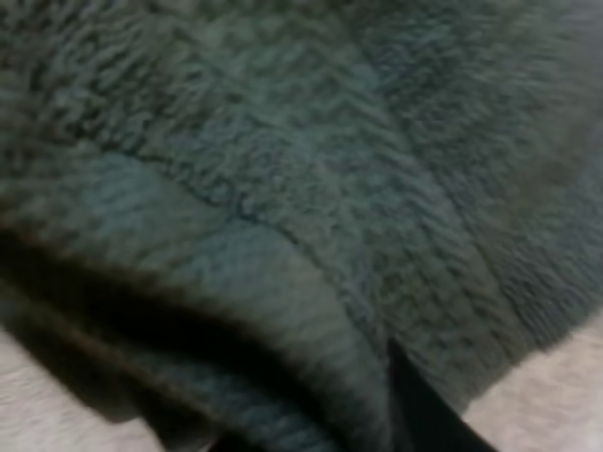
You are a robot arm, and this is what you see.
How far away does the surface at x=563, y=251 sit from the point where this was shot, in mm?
148 mm

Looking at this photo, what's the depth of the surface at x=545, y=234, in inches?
5.7 in

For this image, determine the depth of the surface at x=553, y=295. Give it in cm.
15.1 cm

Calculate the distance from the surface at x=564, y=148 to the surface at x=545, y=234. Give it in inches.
0.9 in

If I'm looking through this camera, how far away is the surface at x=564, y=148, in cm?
14.0 cm

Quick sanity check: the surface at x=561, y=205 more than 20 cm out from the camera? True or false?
false

